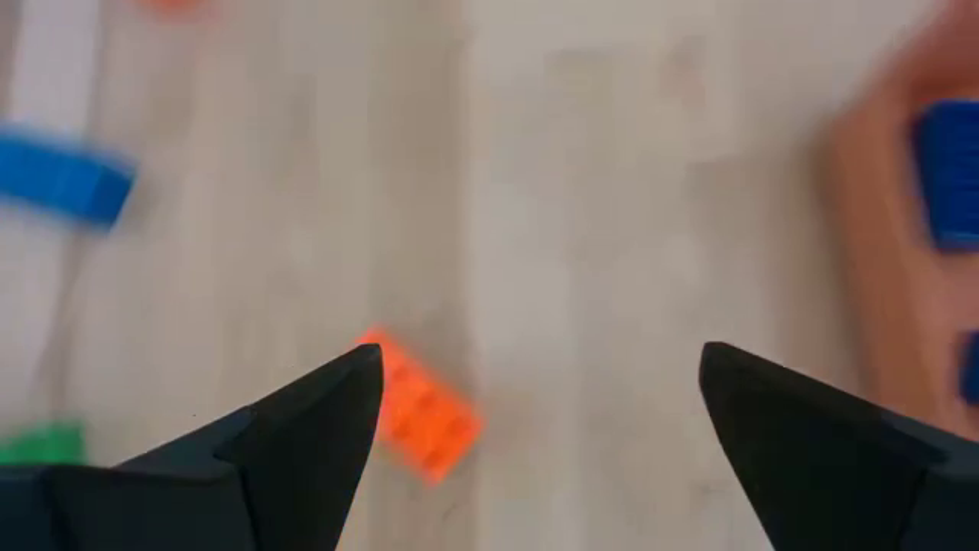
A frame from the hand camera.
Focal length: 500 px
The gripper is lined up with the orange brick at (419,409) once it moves 39 mm left and 62 mm down.
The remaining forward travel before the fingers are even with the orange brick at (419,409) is 71 mm.
